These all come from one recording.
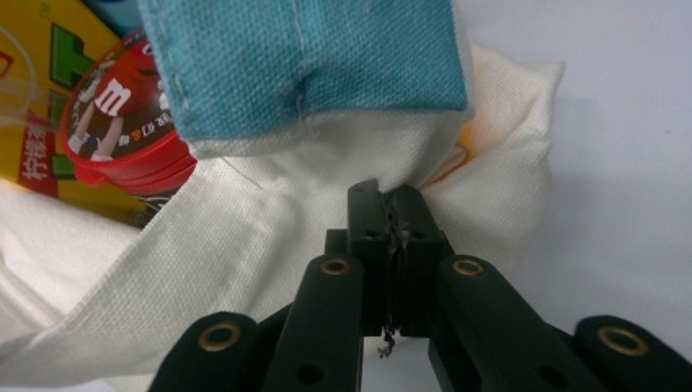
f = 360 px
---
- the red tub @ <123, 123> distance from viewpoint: 4 inches.
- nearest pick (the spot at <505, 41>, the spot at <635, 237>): The spot at <635, 237>.
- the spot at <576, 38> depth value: 6 inches.
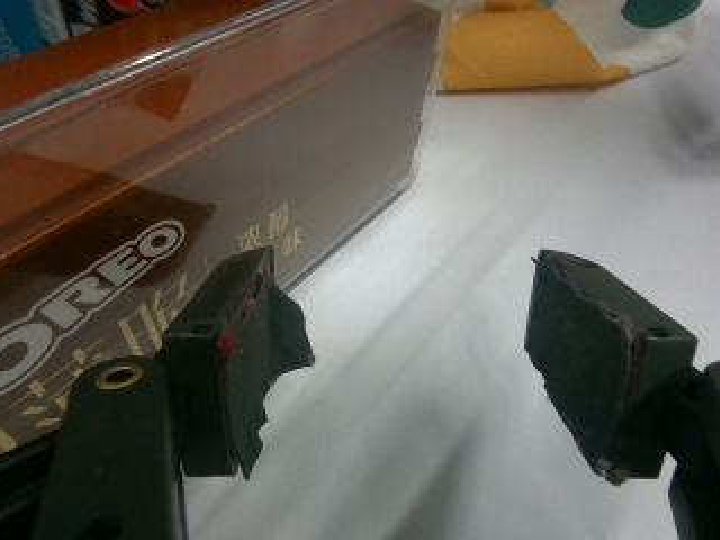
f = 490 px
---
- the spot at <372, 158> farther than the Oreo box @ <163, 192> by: 2 inches.
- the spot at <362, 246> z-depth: 6 inches.
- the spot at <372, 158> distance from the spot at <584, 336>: 3 inches.
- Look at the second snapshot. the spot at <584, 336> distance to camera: 3 inches.
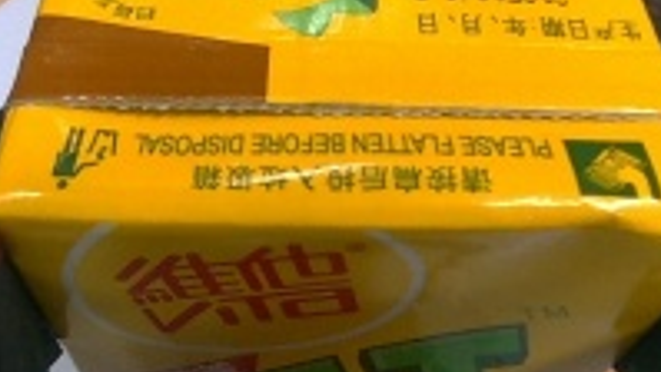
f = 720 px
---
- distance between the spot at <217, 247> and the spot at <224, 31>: 1 inch.
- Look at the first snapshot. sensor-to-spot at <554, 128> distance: 6 inches.
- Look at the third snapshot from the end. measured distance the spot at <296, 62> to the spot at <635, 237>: 5 inches.
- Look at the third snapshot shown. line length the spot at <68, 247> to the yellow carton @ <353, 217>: 1 inch.
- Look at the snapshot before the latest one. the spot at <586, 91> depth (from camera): 9 inches.
